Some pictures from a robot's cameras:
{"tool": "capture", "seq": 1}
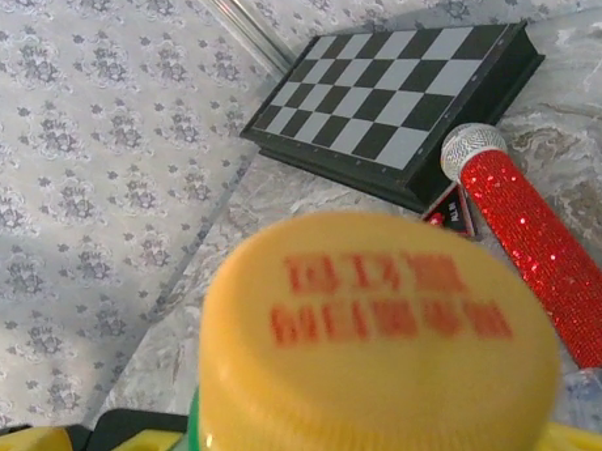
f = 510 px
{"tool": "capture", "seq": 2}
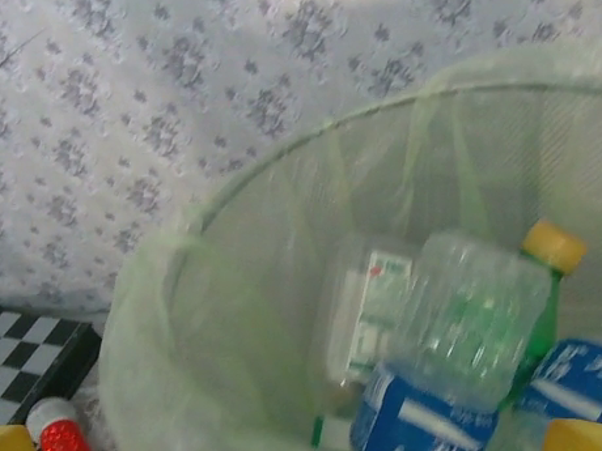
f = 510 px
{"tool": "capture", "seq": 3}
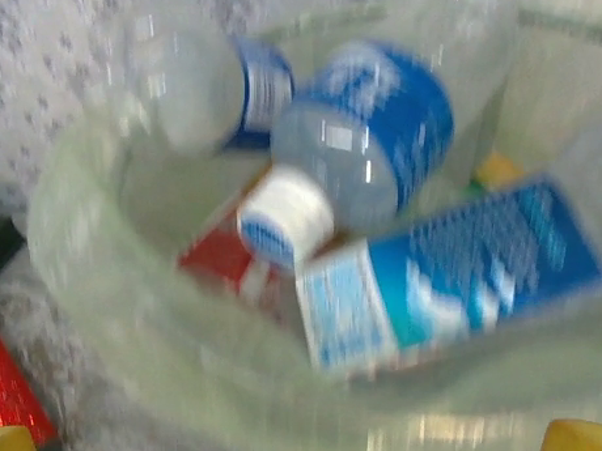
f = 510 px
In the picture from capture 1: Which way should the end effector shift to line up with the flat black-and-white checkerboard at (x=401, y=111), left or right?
right
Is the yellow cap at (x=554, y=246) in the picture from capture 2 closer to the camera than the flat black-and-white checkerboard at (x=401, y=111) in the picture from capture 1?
yes
